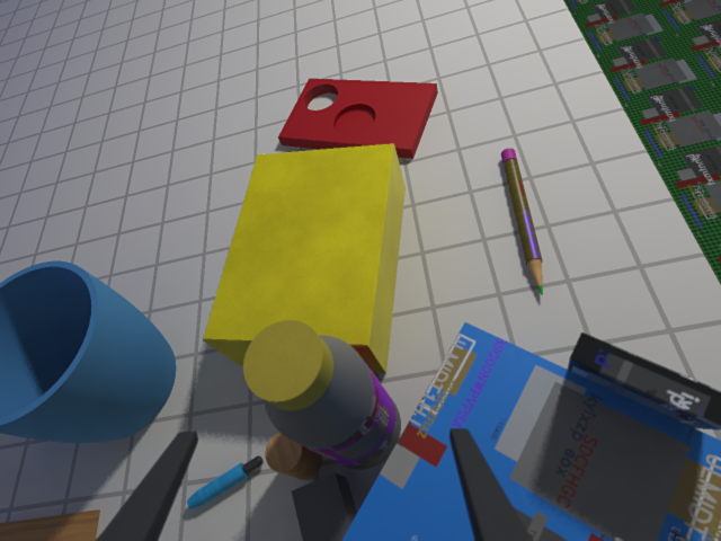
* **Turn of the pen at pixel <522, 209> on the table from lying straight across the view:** 88 degrees
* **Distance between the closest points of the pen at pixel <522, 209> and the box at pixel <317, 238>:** 2.6in
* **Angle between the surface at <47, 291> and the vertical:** 1 degree
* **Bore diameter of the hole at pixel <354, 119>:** 1.3in
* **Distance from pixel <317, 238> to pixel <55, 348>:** 7.4in
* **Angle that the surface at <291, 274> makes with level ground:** 0 degrees
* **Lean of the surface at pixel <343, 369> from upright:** 23 degrees
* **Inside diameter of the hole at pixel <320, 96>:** 1.2in
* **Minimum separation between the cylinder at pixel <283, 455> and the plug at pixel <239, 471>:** 0.5in
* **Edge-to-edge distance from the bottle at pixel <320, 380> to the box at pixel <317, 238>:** 0.3in
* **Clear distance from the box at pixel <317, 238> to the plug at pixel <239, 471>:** 2.0in
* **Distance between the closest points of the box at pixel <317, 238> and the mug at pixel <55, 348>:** 1.4in
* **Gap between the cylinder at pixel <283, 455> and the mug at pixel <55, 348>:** 3.4in
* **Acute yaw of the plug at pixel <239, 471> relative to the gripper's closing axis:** 28 degrees
